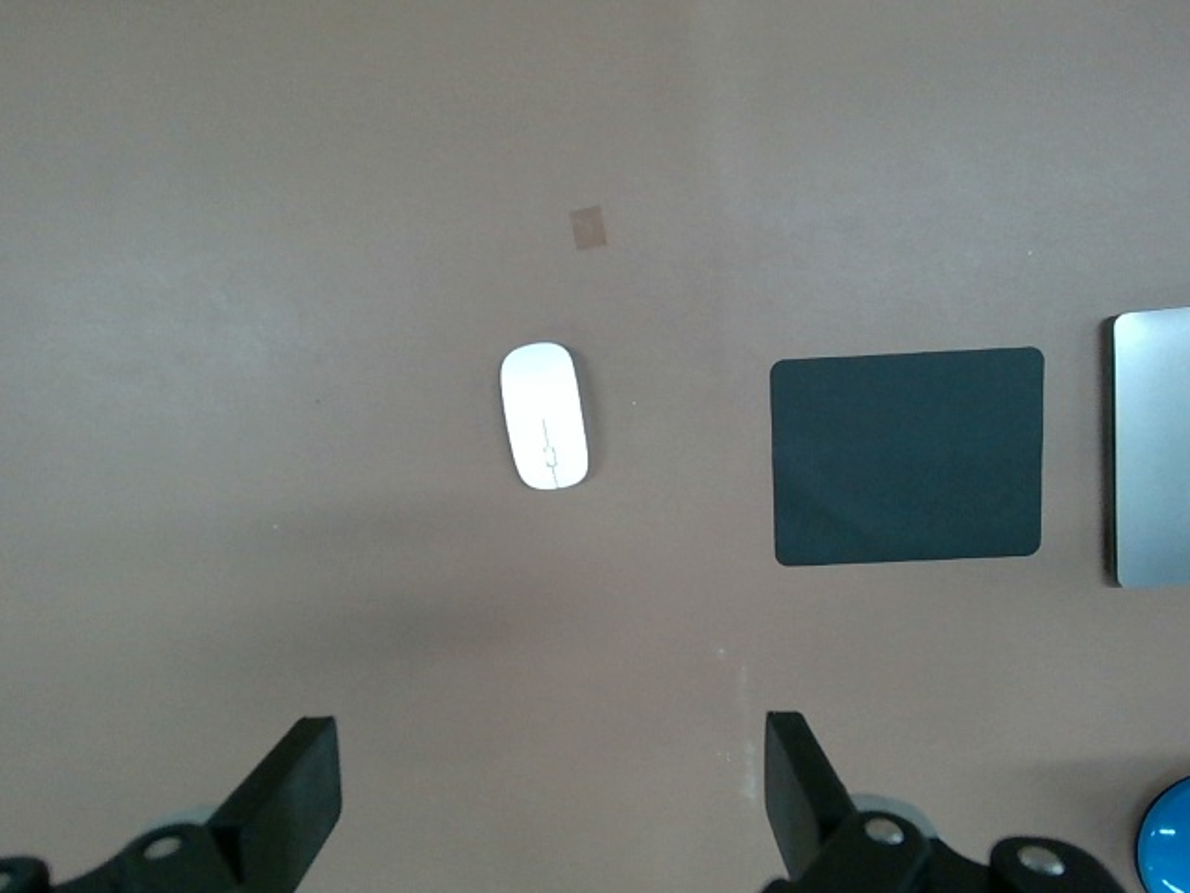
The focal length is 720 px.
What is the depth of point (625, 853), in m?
0.608
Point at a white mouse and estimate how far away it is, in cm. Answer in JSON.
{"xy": [540, 386], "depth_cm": 55.4}
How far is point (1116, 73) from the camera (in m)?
0.515
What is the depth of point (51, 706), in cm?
61.4
